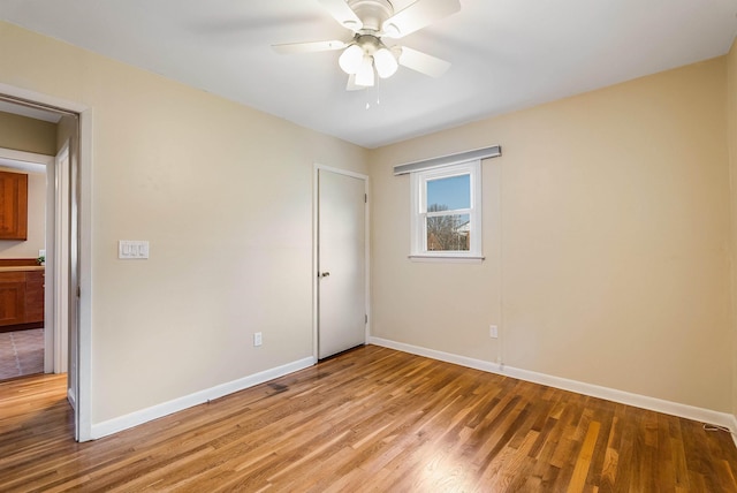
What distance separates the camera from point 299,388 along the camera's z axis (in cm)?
287

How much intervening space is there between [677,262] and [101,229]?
13.0 feet

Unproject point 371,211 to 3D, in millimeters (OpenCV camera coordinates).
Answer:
(37, -446, 4203)

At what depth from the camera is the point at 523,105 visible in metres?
2.95

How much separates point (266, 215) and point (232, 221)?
342 millimetres

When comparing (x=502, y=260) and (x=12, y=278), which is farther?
(x=12, y=278)

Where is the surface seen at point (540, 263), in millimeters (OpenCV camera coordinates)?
(1530, 148, 2943)

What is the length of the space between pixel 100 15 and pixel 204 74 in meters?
0.66

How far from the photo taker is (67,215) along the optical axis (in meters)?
3.15

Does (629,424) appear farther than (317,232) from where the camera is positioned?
No

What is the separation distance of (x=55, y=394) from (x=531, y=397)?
3.90m

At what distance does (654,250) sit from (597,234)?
1.22ft

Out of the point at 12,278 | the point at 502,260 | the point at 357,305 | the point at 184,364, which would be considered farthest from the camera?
the point at 12,278

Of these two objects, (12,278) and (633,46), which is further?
(12,278)

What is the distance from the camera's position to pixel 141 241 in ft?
7.61

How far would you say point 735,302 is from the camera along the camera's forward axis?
209 centimetres

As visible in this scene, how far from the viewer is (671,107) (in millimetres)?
2375

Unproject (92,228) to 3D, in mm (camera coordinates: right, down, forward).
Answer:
(-1767, -114, 2123)

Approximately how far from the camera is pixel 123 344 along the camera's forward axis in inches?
88.0

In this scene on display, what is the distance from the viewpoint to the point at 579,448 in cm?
198

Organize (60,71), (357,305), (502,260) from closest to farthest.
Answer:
1. (60,71)
2. (502,260)
3. (357,305)

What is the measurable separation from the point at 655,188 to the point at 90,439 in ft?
13.8

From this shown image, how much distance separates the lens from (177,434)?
7.08ft
